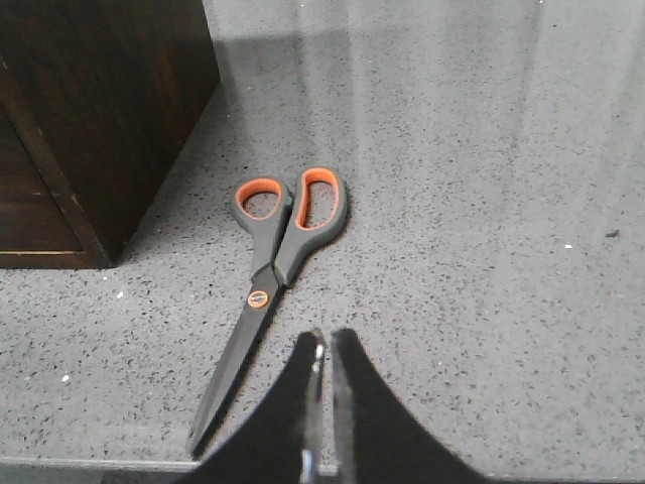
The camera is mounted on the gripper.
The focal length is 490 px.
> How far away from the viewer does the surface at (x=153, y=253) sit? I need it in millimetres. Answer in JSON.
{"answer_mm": 308}
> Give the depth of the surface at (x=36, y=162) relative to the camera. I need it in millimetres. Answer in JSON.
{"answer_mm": 247}
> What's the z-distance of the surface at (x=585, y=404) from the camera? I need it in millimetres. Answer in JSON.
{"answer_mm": 211}
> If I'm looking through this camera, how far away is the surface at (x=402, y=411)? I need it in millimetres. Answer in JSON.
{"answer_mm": 79}
